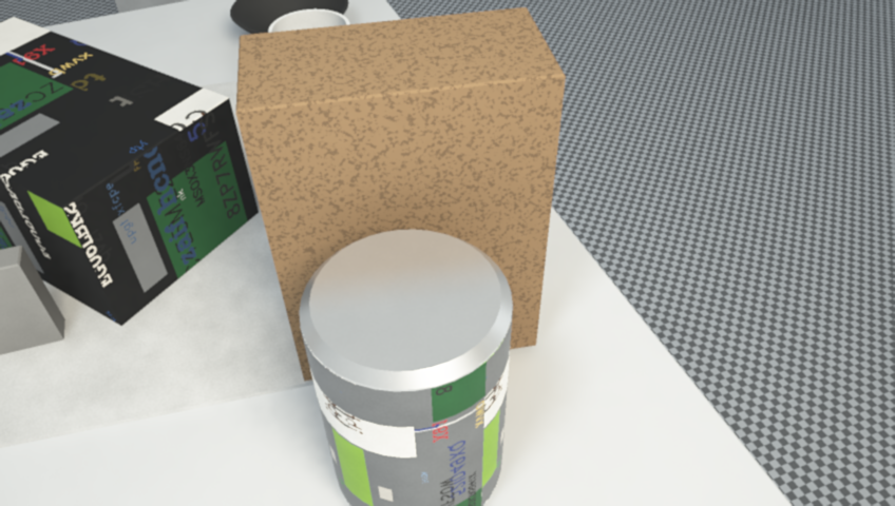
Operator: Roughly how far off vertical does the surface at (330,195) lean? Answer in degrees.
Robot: approx. 0 degrees
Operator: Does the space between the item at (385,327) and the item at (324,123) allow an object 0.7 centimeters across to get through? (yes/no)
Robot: yes
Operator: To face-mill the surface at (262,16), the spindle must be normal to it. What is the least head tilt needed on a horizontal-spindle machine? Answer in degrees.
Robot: approx. 50 degrees
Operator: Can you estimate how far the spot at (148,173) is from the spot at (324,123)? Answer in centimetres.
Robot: approx. 14.7 centimeters
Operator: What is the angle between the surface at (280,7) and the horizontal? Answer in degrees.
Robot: approx. 40 degrees
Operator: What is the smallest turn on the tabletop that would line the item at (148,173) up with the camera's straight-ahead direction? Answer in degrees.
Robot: approx. 57 degrees
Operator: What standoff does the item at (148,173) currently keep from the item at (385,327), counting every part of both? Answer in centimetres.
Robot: approx. 13.8 centimeters
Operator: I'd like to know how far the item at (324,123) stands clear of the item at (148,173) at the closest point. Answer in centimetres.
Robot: approx. 6.8 centimeters
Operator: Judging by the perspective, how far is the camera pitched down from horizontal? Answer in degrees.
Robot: approx. 44 degrees
